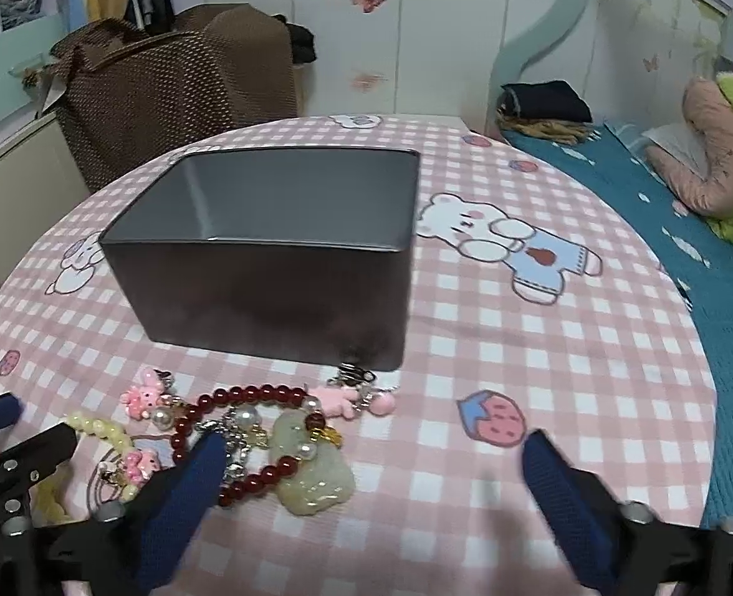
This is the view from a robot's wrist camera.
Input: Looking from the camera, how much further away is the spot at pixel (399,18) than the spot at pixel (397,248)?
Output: Around 1.019 m
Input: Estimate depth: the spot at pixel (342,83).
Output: Around 1.338 m
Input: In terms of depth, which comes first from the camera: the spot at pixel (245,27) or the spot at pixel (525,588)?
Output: The spot at pixel (525,588)
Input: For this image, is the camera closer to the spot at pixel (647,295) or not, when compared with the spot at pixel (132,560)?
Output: No
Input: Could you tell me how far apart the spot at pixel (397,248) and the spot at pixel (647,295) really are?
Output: Around 0.195 m
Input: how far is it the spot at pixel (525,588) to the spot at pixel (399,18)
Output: Around 1.553 m
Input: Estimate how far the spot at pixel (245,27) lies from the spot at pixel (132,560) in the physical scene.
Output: Around 1.055 m
